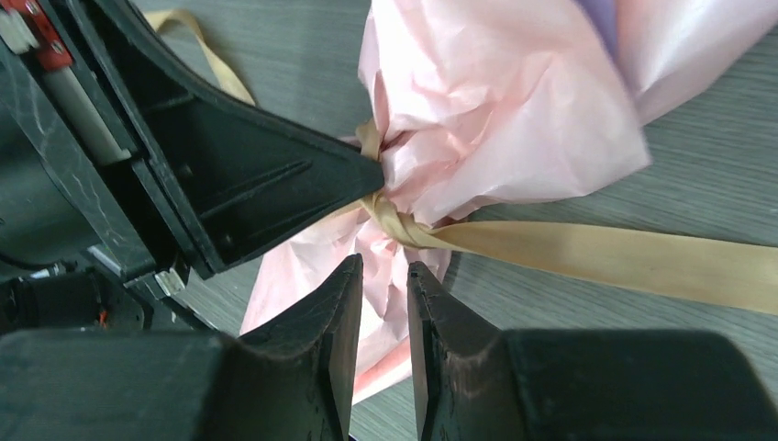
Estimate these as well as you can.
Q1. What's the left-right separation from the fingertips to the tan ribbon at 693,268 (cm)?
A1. 13.0 to the right

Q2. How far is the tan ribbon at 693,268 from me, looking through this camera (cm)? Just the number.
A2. 16.5

